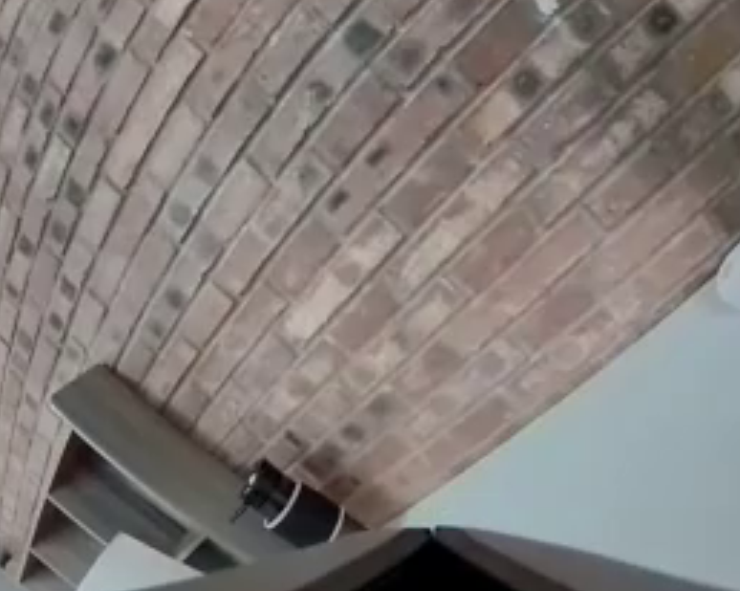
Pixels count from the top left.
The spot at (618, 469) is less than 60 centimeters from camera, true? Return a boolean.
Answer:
True
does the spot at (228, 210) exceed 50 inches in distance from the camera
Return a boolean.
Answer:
False
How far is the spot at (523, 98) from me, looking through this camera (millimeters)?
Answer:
About 445 millimeters from the camera.
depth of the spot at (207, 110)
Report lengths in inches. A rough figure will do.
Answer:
About 21 inches from the camera.
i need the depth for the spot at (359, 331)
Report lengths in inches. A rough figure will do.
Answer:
Looks like 23 inches.
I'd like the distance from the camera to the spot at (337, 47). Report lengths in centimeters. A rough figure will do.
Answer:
It's 47 centimeters away.
